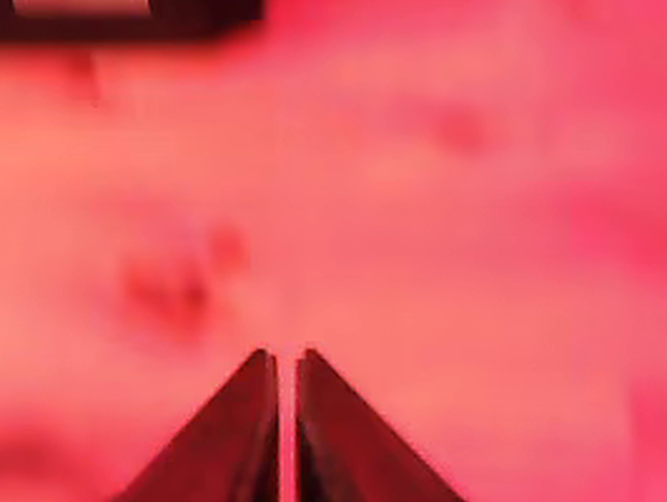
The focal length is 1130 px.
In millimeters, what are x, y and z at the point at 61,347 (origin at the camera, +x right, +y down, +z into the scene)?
(-92, 33, 384)

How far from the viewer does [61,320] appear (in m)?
0.392

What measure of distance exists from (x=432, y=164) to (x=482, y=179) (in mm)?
20

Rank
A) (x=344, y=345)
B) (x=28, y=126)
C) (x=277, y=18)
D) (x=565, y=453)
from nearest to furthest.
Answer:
(x=565, y=453), (x=344, y=345), (x=28, y=126), (x=277, y=18)

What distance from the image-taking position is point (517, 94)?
46.1 centimetres

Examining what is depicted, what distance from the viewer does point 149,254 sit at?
16.18 inches

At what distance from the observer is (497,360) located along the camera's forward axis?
367mm

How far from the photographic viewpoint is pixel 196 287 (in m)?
0.398

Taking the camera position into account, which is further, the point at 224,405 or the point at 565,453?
the point at 565,453

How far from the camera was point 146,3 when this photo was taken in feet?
1.551

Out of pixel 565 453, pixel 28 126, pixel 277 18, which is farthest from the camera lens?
pixel 277 18

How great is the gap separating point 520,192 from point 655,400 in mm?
98

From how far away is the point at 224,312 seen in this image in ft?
1.279

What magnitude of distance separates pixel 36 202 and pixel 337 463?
35.4 cm

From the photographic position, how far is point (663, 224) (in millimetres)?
404

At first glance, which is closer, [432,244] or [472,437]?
[472,437]

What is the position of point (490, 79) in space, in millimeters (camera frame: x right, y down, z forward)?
(65, -71, 469)

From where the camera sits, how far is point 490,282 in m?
0.391

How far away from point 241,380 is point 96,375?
0.863 ft

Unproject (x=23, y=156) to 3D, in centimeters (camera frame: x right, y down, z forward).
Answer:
(-12.7, -3.8, 45.6)

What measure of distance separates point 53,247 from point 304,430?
324mm

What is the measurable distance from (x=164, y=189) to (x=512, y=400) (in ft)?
0.524

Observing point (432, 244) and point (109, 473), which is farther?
point (432, 244)
